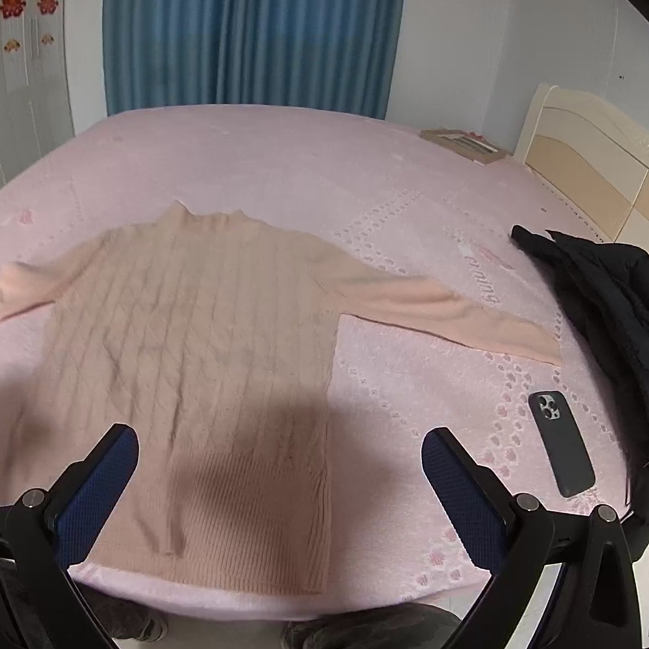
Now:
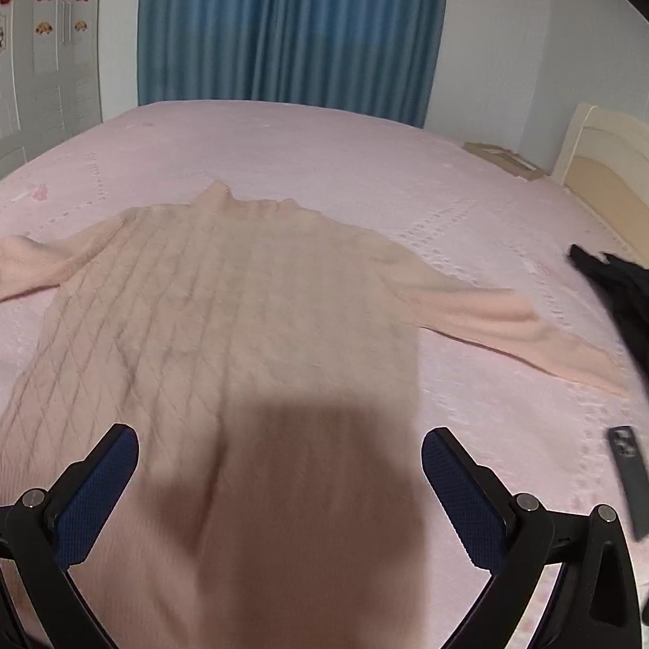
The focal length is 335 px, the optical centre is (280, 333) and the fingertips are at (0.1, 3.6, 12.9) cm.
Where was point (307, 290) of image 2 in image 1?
[247, 291]
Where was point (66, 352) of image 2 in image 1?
[66, 354]
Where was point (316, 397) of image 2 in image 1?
[250, 376]
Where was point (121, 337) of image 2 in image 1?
[107, 339]
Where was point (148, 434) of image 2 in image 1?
[129, 407]
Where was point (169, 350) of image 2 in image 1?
[142, 345]
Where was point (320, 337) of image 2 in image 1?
[256, 329]
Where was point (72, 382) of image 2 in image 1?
[72, 376]
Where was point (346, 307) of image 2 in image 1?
[278, 303]
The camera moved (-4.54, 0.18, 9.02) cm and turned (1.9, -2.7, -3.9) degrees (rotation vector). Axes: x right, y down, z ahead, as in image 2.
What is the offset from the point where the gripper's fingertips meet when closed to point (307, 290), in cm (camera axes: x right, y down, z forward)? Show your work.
Same point in image 1: (247, 291)
Lens distortion: small
With the camera's turn undone = (247, 291) rotated by (-1.9, 2.7, 3.9) degrees = (265, 301)
Disparity in x = 265 - 307 = -42 px
Pixels from centre = 265 - 280 = -15 px
Depth = (focal length * move right - pixels from centre * move ahead) / disparity = (335 * (-4.54) - (-15) * 9.02) / (-42) = (-1520.9 - (-135.3)) / (-42) = -1385.6 / (-42) = 33.0 cm
Right of the camera = (x - centre x) * depth / focal length = (307 - 280) * 33.0 / 335 = 2.7 cm
Down from the camera = (y - centre y) * depth / focal length = (290 - 333) * 33.0 / 335 = -4.2 cm
From the fingertips = (right, down, depth) - fingertips = (2.7, -4.2, 33.0) - (0.1, 3.6, 12.9) = (2.6, -7.8, 20.1) cm
Would closing now pinch that exact spot? no
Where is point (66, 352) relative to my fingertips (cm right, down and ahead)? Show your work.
Same point in image 1: (66, 354)
Lens distortion: too large to triangulate
Estimated depth: about 25.6 cm
Right of the camera: about -19.2 cm
Down from the camera: about 1.7 cm
From the fingertips = (right, down, depth) - fingertips = (-19.2, 1.7, 25.6) - (0.1, 3.6, 12.9) = (-19.3, -1.9, 12.7) cm
Would closing now pinch that exact spot? no
